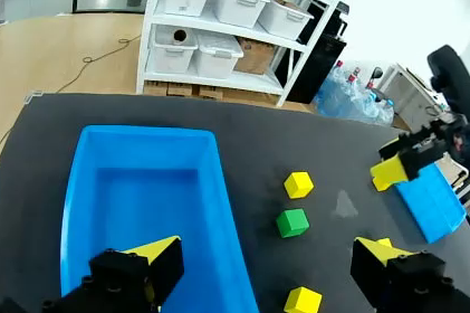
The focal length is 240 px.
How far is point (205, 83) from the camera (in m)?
1.55
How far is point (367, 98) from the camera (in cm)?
179.9
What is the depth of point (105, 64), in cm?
142.6
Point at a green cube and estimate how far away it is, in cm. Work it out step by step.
Pixel: (291, 223)
Endpoints: (278, 227), (306, 217)
Span in the image = √((306 − 278)² + (227 − 217)²) = 30 px
True span ≈ 4.1 cm
Distance from the camera = focal length × true span ÷ span in the image = 240 × 4.1 ÷ 30 = 32.8 cm
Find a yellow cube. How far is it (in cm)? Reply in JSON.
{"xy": [304, 301], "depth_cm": 23.1}
